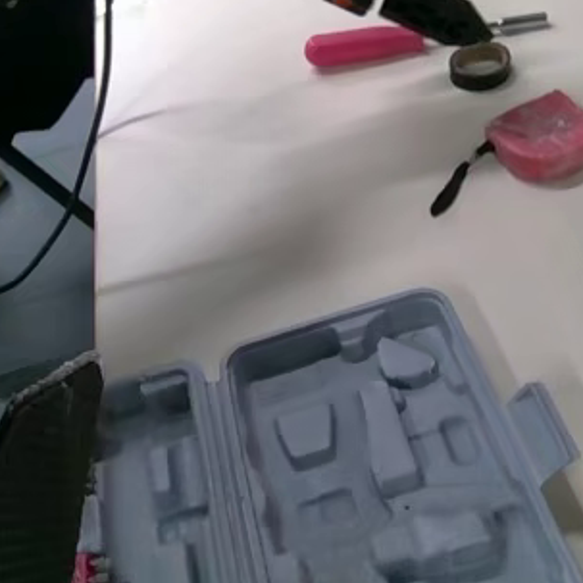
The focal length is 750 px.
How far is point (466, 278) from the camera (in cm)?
41.1
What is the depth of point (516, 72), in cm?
51.8
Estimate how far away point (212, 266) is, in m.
0.459
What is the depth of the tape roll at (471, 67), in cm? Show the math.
Actual size ≈ 4.1 cm
Edge pixels: (449, 67), (510, 67)
Size in pixels = 510 − 449 = 61 px
Distance = focal length × actual size ÷ size in pixels = 750 × 4.1 ÷ 61 = 50.4 cm
